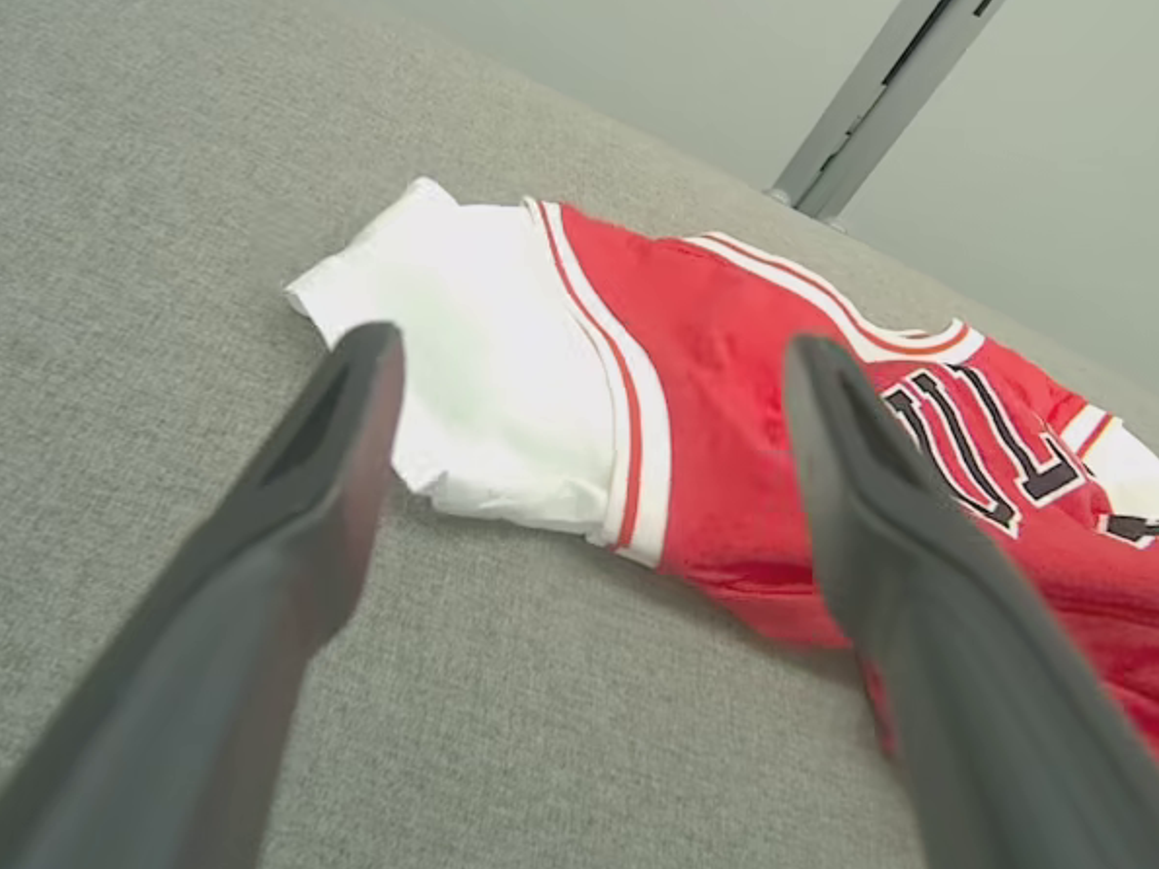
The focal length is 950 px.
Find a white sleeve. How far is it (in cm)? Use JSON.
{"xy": [447, 269], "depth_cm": 28.4}
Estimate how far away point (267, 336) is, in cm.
27.4
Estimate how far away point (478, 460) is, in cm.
26.0
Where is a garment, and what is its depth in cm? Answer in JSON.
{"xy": [593, 425], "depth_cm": 26.8}
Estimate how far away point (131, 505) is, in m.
0.219
